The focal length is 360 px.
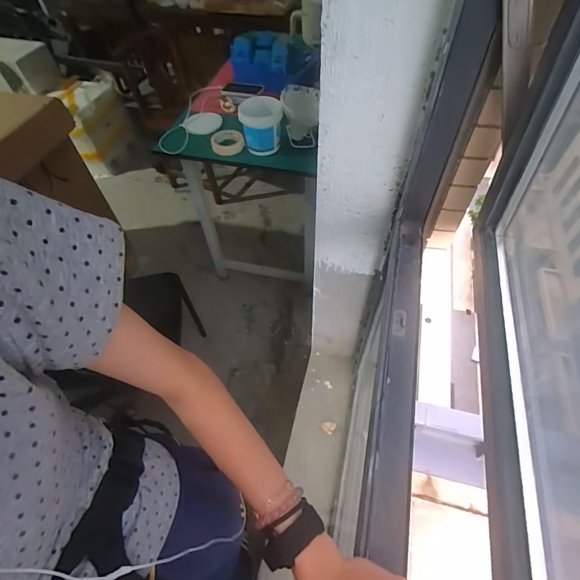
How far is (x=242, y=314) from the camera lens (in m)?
1.693

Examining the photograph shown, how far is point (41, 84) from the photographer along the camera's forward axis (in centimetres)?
220.4

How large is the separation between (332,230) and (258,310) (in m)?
1.018

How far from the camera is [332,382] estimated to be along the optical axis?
112.9 cm

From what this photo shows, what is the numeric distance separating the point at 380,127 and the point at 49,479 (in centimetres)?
55.5

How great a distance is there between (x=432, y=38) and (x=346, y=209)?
0.294 meters

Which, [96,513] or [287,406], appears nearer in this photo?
[96,513]

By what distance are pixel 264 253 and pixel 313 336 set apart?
106.6cm

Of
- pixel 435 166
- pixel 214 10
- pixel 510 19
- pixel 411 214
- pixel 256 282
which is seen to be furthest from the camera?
pixel 214 10

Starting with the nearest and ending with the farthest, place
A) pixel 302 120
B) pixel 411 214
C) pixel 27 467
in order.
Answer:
1. pixel 27 467
2. pixel 411 214
3. pixel 302 120

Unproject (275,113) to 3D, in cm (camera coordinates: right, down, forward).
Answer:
(-4.1, -51.3, 103.3)

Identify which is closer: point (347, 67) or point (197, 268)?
point (347, 67)

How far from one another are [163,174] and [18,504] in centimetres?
239.3

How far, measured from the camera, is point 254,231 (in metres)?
2.085

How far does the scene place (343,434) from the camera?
1011mm

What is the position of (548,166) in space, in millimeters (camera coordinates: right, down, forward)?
(336, -160, 462)

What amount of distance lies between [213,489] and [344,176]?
0.520m

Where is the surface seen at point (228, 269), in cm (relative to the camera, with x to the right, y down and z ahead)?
(-31.0, -10.2, 178.1)

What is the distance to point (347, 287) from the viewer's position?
0.867 meters

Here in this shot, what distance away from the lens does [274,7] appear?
1.971 m

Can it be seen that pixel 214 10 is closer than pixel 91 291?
No

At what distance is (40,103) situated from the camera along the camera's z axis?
125.3cm

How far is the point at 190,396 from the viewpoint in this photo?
1.160 feet
